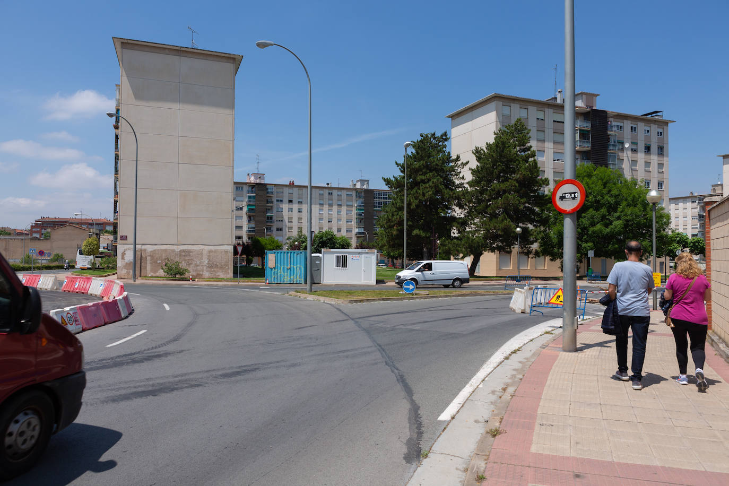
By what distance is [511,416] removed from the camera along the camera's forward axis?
189 inches

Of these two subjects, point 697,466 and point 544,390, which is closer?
point 697,466

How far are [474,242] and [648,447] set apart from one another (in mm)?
41977

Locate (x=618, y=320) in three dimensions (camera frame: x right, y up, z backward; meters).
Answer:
(3.14, -0.95, -6.08)

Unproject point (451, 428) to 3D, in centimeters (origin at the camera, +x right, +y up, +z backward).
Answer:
(81, -174, -462)

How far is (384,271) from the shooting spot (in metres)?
61.0

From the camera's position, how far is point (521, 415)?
4.82 m

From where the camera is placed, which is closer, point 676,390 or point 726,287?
point 676,390

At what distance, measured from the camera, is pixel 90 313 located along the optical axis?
12.4 m

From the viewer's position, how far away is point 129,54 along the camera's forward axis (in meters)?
40.0

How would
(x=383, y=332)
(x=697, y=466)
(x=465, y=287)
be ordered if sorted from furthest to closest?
(x=465, y=287) → (x=383, y=332) → (x=697, y=466)

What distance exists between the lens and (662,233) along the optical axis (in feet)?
175

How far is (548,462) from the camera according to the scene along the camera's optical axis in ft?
12.3

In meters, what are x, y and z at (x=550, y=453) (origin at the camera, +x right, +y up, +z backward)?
(1.48, -1.67, -3.91)

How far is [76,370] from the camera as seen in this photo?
4.07 m

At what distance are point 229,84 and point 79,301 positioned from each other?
27.5m

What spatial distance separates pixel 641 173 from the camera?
7125 centimetres

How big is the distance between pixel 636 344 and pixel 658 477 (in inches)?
108

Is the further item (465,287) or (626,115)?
(626,115)

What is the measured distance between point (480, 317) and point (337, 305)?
208 inches

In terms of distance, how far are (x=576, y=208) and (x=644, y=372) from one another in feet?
8.40

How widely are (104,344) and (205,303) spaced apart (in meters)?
9.03

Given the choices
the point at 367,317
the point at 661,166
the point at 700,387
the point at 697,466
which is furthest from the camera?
the point at 661,166
